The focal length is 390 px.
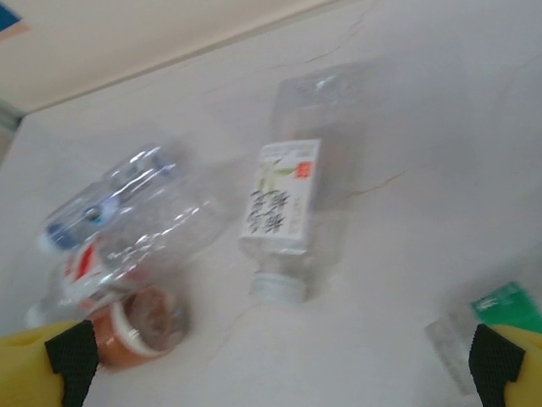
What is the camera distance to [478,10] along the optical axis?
330 millimetres

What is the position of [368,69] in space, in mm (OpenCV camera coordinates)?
(93, -127, 364)

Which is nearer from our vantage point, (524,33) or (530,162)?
(530,162)

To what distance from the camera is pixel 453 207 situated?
0.896ft

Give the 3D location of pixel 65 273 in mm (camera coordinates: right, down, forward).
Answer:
(-191, 65, 359)

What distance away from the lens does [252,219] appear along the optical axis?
0.297 m

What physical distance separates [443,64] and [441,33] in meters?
0.036

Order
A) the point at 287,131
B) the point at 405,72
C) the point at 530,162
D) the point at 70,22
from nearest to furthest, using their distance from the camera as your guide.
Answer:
the point at 530,162 < the point at 405,72 < the point at 287,131 < the point at 70,22

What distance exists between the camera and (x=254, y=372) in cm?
29.7

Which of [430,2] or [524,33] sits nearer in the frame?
[524,33]

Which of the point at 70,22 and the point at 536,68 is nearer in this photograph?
the point at 536,68

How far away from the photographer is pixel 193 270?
36.9 centimetres

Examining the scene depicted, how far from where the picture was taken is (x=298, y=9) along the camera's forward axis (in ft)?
1.523

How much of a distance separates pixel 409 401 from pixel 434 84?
0.804ft

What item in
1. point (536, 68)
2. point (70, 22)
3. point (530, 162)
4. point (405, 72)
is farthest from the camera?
point (70, 22)

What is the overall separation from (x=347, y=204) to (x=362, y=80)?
0.128m

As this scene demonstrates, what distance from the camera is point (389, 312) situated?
26.6 centimetres

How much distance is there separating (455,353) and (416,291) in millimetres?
66

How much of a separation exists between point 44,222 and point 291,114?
1.265ft

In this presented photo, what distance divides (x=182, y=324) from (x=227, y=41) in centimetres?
36.9

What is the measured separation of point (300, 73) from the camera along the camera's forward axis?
40.7 centimetres

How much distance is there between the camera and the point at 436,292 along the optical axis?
25.6cm

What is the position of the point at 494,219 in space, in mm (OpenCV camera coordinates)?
(151, 11, 256)
